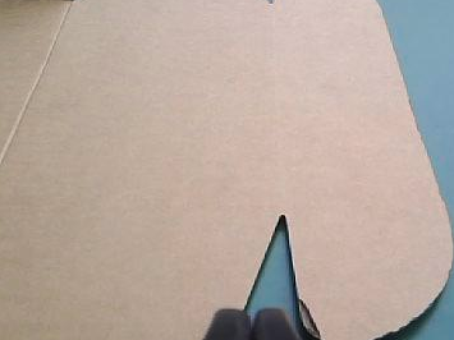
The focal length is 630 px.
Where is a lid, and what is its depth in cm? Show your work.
Position in the image: (220, 128)
Endpoints: (2, 167), (425, 150)
Apparent span = sqrt((425 - 2)^2 + (167 - 150)^2) = 423 px
Actual span ≈ 27.7 cm
Depth = focal length * actual span / apparent span = 630 * 27.7 / 423 = 41.3 cm
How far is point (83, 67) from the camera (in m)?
0.486
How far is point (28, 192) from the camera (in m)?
0.383
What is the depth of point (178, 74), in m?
0.485
